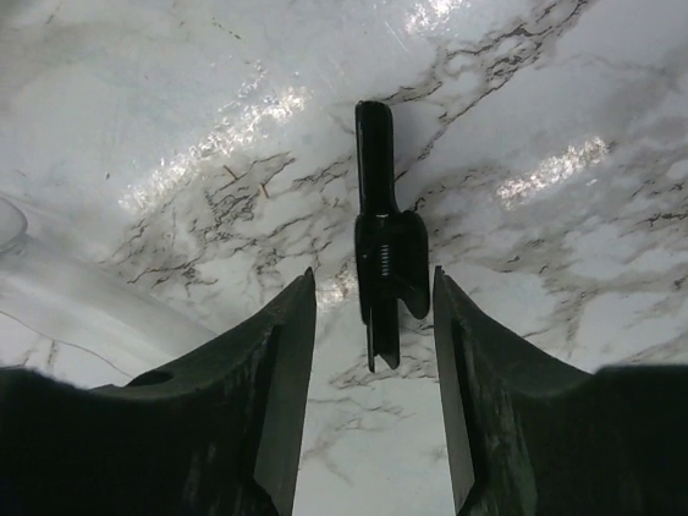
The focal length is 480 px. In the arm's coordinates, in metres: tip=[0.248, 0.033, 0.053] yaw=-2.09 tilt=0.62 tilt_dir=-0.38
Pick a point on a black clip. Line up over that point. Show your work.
Black clip: at (392, 243)
Going straight down, the gripper lands at: (381, 270)
Offset right in the image ≈ 0.004 m
Offset up in the image ≈ 0.009 m
Image right, in the arm's axes = (cos(yaw), sin(yaw)) = (cos(-2.09), sin(-2.09)) = (-0.496, -0.868)
Image up, in the arm's axes = (-sin(yaw), cos(yaw)) = (0.868, -0.496)
Move = offset right * image right + offset up * image up = 0.004 * (-0.496, -0.868) + 0.009 * (0.868, -0.496) = (0.006, -0.008) m
New position = tip + move = (0.248, 0.033) + (0.006, -0.008) = (0.254, 0.025) m
Length of the move = sqrt(0.006^2 + (-0.008)^2) = 0.010 m
Lined up before the move (within 0.02 m)? 0.010 < 0.02, so yes
